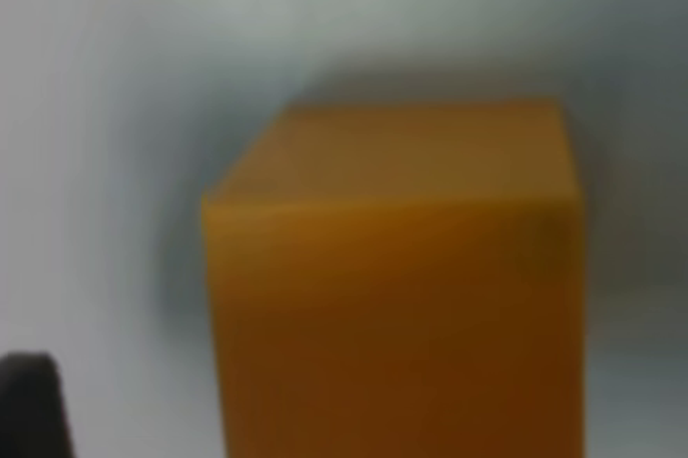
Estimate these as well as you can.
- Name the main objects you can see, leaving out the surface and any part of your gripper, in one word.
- Block
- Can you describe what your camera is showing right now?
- A blurry close-up shows an orange block on a pale grey surface, with a dark shape at the lower left edge.
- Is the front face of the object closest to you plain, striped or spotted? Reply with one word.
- Plain
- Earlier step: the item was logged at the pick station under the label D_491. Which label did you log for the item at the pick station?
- The item was logged under the label D_491.
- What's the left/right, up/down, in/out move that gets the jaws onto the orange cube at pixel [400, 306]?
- 0.004m left, 0.022m up and 0.017m back in the gripper frame.
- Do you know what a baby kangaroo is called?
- A baby kangaroo is called a joey.
